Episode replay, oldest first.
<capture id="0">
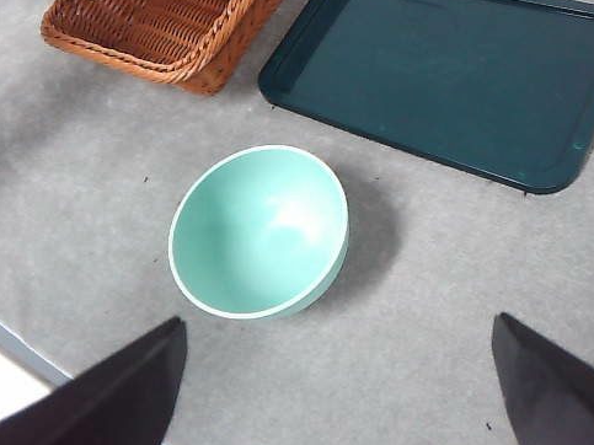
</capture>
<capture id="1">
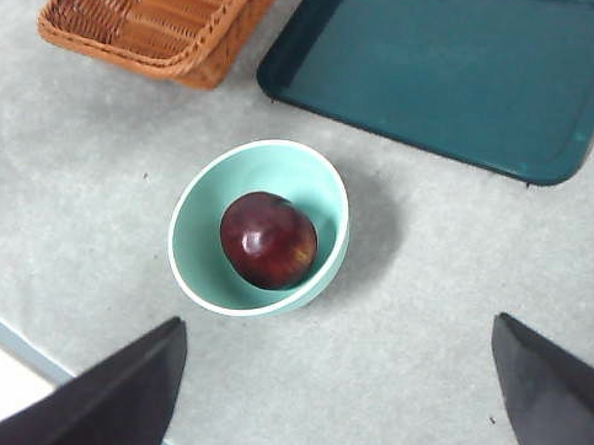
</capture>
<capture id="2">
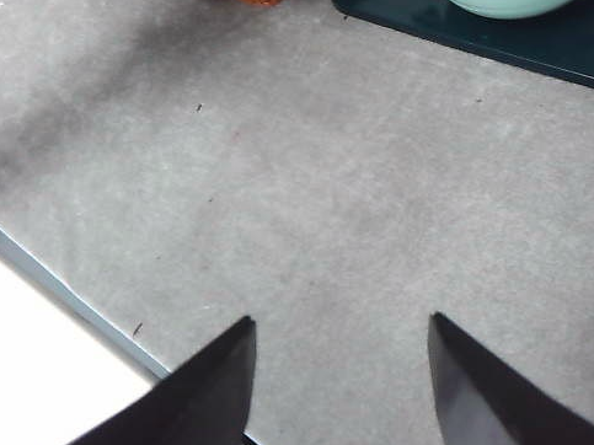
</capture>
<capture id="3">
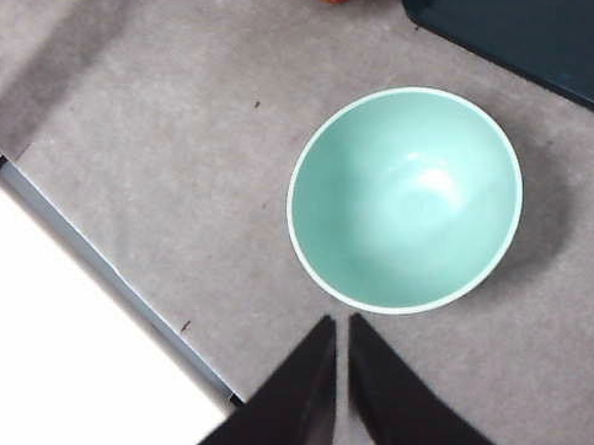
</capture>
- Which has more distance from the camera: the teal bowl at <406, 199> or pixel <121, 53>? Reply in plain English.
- Pixel <121, 53> sits farther back.
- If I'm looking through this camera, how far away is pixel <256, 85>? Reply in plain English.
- Roughly 16 inches.
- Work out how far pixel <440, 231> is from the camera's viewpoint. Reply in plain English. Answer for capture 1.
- About 14 inches from the camera.
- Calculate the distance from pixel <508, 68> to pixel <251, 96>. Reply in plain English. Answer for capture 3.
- That's roughly 7 inches.
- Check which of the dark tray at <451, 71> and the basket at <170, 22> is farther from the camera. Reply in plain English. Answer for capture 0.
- That would be the basket.
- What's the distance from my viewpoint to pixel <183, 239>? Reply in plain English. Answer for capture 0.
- The depth is 15 inches.
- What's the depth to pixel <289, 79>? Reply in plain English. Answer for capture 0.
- I'd say 18 inches.
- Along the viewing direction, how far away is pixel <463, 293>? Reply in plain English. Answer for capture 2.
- Depth: 11 inches.
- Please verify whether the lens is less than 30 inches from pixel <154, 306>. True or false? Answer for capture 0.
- True
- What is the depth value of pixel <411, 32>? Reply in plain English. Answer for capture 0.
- Roughly 18 inches.
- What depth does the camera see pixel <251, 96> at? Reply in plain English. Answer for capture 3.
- Depth: 16 inches.
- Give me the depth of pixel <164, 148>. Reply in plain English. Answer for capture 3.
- Pixel <164, 148> sits about 16 inches away.
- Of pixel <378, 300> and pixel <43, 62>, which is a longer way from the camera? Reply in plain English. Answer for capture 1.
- Pixel <43, 62> is more distant.
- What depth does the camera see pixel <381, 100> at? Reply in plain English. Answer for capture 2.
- 13 inches from the camera.
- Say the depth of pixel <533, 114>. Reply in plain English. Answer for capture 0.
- About 15 inches from the camera.
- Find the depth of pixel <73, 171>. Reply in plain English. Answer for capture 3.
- 18 inches.
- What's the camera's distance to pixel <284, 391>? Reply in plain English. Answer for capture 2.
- Its depth is about 12 inches.
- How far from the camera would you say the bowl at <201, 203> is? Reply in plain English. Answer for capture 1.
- Roughly 16 inches.
